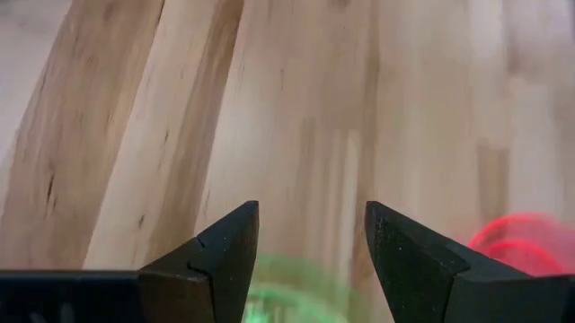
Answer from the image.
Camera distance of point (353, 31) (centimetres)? 22.0 centimetres
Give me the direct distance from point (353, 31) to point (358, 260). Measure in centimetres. 16.6 centimetres
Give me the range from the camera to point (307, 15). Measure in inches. 8.3 inches
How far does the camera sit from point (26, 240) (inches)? 5.3 inches
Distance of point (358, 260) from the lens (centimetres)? 17.9 centimetres
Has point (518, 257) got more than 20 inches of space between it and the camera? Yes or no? no
